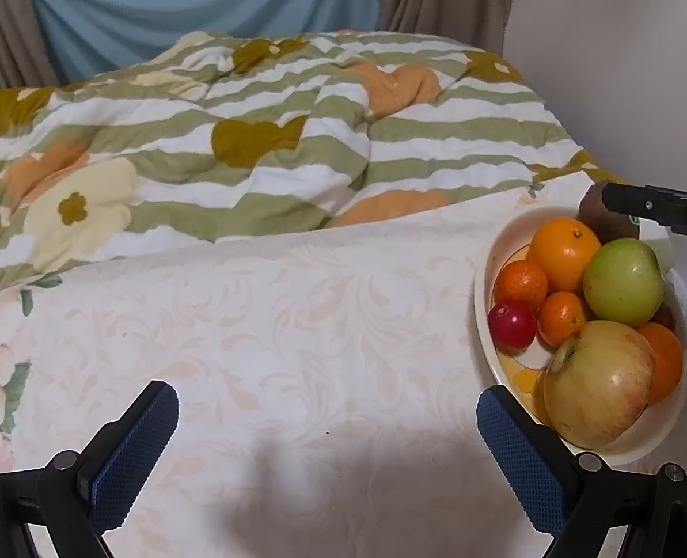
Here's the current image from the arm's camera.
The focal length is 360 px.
**Question:** Guess how far the small red fruit at x=511, y=325 is from the lens.
a. 4.0cm
b. 6.8cm
c. 11.4cm
d. 19.2cm
**Answer:** d.

**Question:** dist the small red fruit at x=511, y=325 to the green apple at x=623, y=280?
a. 7.5cm
b. 12.9cm
c. 4.3cm
d. 22.4cm
**Answer:** a.

**Question:** depth of the yellow-red apple at x=598, y=384
a. 64.7cm
b. 141.2cm
c. 13.6cm
d. 29.6cm
**Answer:** c.

**Question:** I'd like the distance from the camera to the tablecloth at x=246, y=364.
a. 39.1cm
b. 21.3cm
**Answer:** b.

**Question:** Distance of the green apple at x=623, y=280 from the lens?
a. 36.7cm
b. 23.7cm
c. 15.3cm
d. 56.8cm
**Answer:** c.

